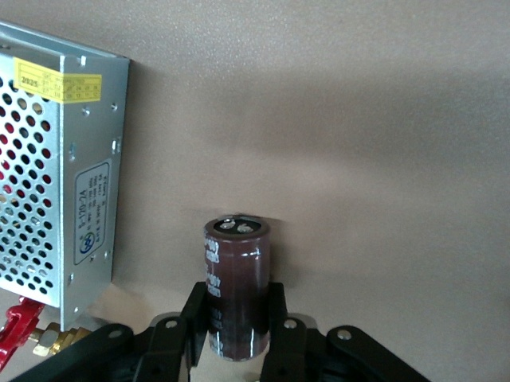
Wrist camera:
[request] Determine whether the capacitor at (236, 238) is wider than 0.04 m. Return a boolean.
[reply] false
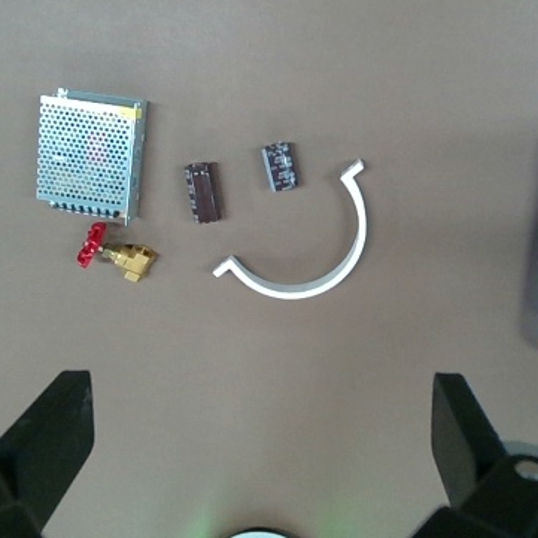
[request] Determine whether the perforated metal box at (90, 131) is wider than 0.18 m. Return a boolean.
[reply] false
